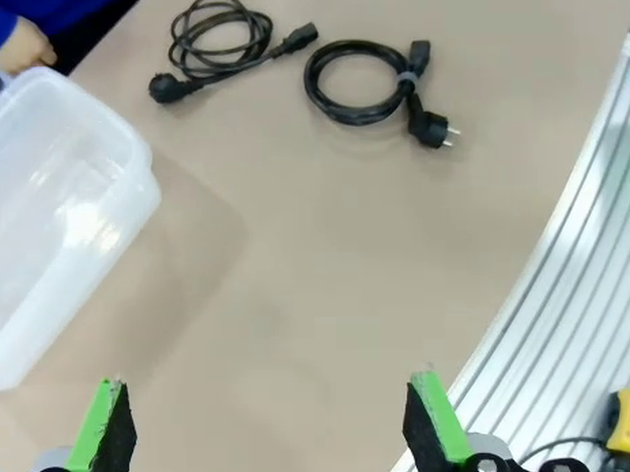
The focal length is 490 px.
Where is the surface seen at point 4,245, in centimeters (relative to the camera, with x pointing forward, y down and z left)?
(50.6, 0.8, 36.8)

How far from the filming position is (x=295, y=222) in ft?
1.664

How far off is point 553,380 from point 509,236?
239mm

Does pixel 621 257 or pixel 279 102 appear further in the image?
pixel 621 257

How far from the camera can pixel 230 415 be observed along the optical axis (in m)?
0.453

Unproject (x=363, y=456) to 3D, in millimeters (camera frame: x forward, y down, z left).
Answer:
(436, 208, -50)

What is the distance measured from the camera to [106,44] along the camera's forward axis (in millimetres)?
598

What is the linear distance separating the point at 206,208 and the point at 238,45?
220 mm

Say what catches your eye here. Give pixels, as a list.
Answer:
- clear bin [106,129]

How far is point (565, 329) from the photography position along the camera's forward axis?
60.3 centimetres

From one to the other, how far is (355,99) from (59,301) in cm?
38.3

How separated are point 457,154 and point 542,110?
13.0 cm

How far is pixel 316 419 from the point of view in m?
0.449

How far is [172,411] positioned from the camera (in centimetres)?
45.6

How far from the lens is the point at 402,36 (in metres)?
0.571

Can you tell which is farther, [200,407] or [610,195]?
[610,195]

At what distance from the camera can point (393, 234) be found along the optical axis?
0.499 meters

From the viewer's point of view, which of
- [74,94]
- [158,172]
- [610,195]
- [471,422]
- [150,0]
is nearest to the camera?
[74,94]
